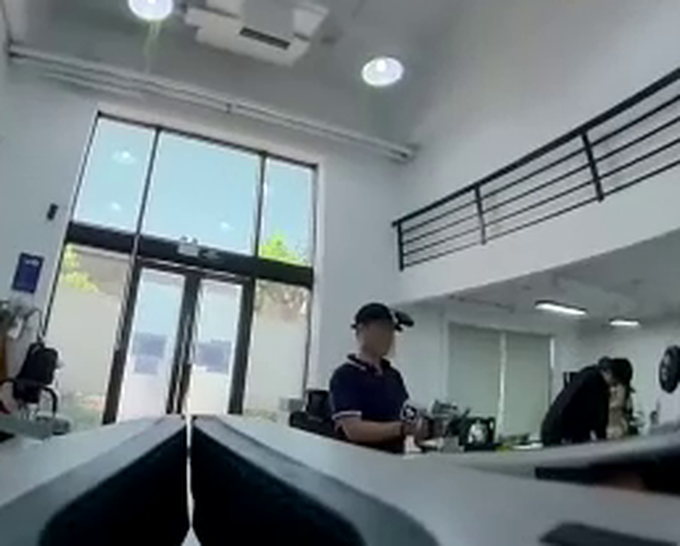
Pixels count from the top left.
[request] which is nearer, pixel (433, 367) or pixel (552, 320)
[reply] pixel (433, 367)
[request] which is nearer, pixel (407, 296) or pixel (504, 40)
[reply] pixel (504, 40)
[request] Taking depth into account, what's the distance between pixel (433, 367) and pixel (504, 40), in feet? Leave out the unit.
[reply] 15.8
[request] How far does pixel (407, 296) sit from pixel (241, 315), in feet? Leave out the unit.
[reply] 8.1
